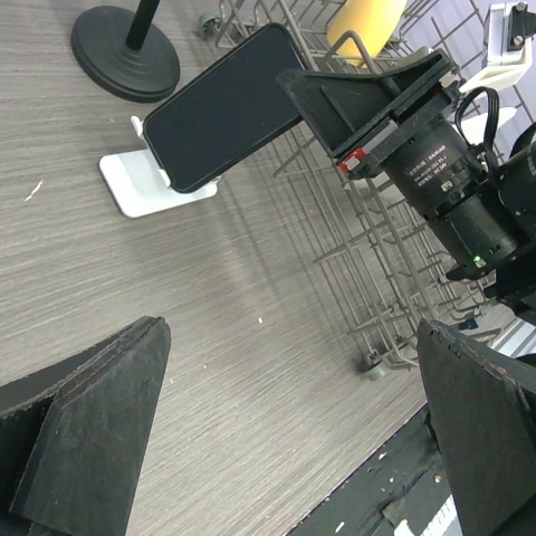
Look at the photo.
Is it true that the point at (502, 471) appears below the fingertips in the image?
yep
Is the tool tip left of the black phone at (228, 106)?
nope
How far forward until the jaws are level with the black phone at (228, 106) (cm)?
26.1
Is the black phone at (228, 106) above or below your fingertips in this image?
above
